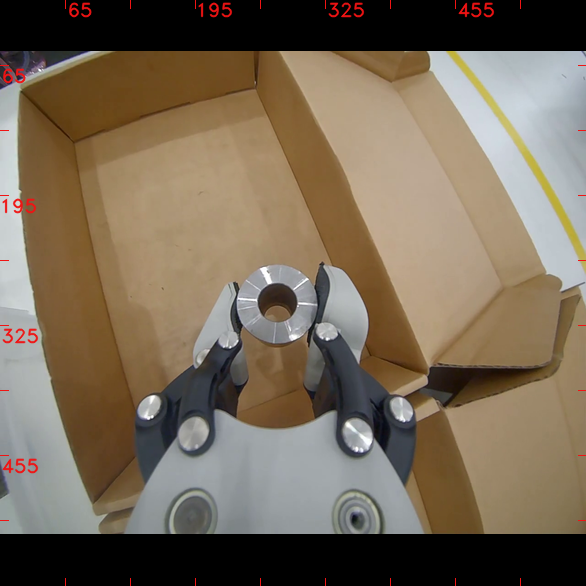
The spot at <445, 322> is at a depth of 15 cm.
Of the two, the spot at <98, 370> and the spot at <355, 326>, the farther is the spot at <98, 370>.
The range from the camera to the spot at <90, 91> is 18 cm.
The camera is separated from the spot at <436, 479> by 15 cm.
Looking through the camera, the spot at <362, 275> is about 17 cm away.
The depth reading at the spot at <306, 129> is 17 cm.
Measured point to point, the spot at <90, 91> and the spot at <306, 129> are 20 cm apart.
